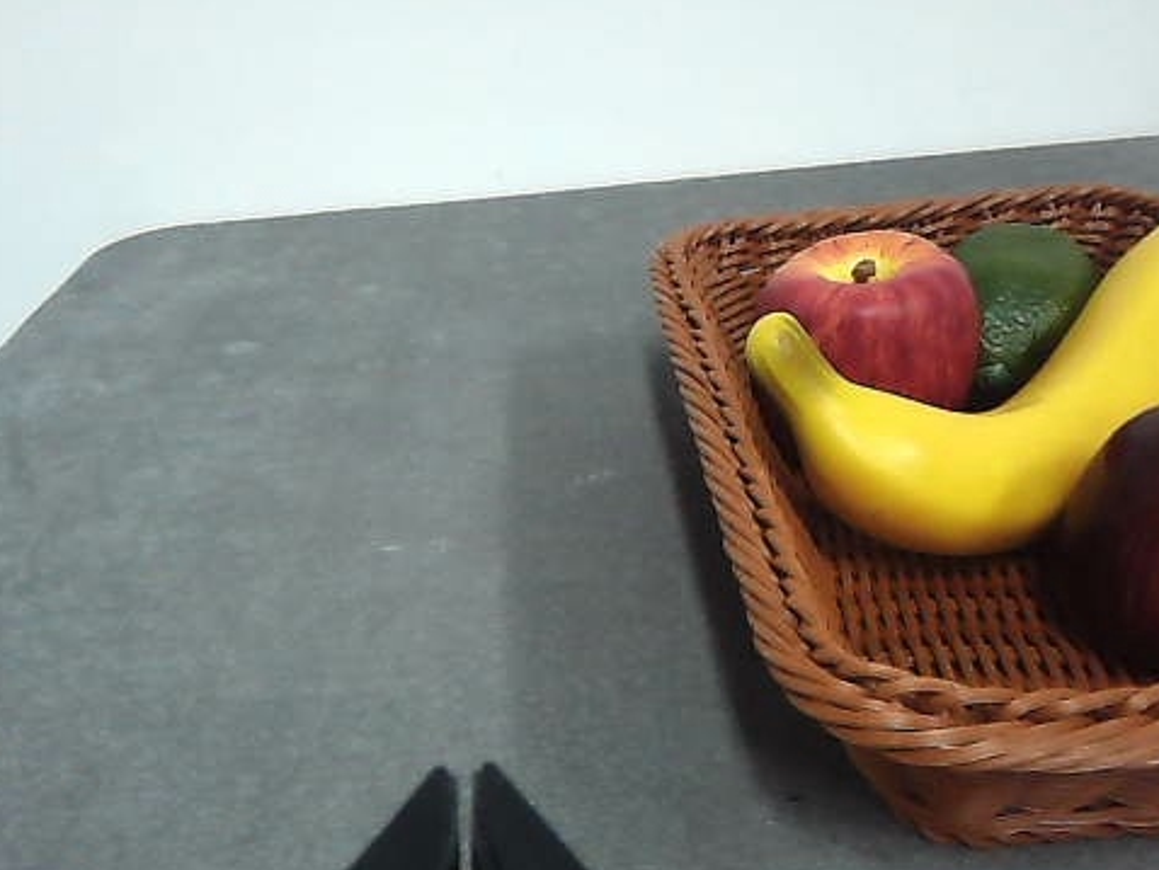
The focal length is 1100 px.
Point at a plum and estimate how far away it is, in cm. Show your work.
Pixel: (1157, 536)
Edge pixels: (1143, 415), (1143, 672)
Size in pixels = 672 - 415 = 257 px
Real size: about 6.3 cm
Depth = focal length * real size / size in pixels = 1100 * 6.3 / 257 = 27.0 cm
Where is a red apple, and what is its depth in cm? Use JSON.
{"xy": [878, 313], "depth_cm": 32.4}
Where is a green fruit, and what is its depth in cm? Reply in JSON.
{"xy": [1029, 292], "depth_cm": 36.1}
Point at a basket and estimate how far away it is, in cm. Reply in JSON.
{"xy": [837, 655], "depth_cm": 21.5}
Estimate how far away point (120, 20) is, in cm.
65.2
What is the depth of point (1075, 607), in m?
0.283
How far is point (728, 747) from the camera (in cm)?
28.4
